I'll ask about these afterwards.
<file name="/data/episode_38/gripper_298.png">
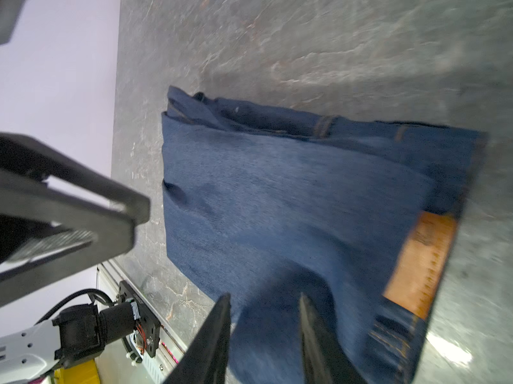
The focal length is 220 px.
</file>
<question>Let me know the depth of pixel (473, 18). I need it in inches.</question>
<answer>About 5.1 in</answer>
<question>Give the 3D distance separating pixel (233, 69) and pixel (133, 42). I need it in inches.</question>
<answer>About 13.9 in</answer>
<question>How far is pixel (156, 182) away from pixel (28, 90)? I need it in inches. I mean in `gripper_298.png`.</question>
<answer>About 16.7 in</answer>
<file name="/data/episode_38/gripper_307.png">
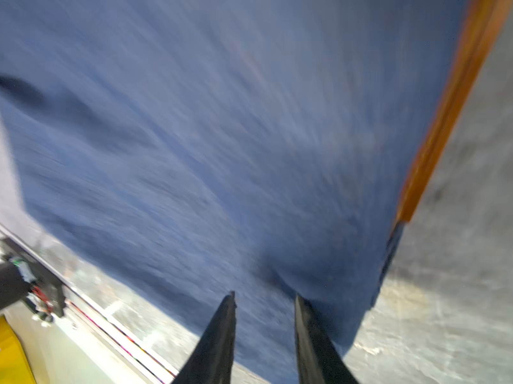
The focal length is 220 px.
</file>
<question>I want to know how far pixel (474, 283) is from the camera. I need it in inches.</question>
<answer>About 3.5 in</answer>
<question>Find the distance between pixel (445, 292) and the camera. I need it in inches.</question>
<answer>About 3.8 in</answer>
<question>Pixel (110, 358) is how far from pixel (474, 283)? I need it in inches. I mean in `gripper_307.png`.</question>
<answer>About 16.2 in</answer>
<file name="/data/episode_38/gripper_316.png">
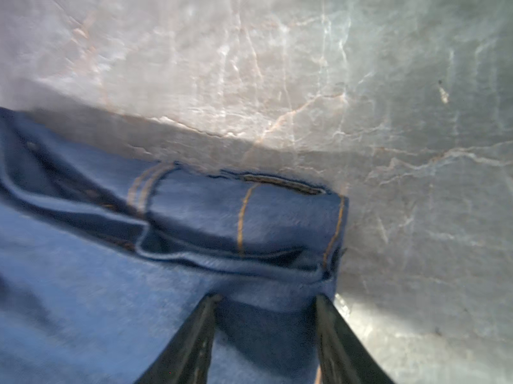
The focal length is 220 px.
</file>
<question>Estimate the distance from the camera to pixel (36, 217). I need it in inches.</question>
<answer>About 4.7 in</answer>
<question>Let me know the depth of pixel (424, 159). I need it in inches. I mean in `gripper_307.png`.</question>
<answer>About 3.3 in</answer>
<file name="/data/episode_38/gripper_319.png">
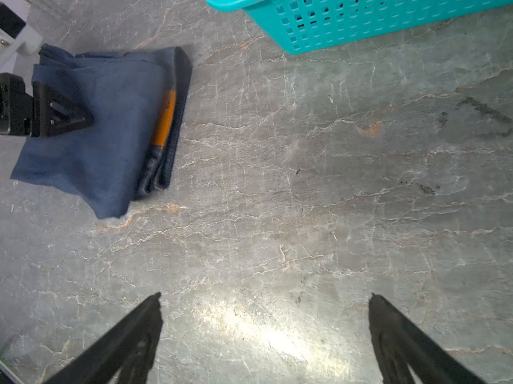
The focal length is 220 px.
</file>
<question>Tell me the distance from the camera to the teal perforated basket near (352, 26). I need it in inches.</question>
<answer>About 7.1 in</answer>
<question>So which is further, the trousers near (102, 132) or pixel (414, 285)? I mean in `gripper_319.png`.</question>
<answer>The trousers near (102, 132)</answer>
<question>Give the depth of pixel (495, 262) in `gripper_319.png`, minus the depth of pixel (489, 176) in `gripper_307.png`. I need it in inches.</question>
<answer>2.8 in</answer>
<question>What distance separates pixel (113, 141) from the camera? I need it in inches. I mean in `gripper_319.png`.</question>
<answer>About 11.2 in</answer>
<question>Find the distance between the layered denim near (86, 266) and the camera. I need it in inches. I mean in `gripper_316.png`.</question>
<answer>About 4.6 in</answer>
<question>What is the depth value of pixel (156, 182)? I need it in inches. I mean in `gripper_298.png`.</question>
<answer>About 16.3 in</answer>
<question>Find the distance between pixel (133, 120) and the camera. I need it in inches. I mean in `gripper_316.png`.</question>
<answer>About 5.7 in</answer>
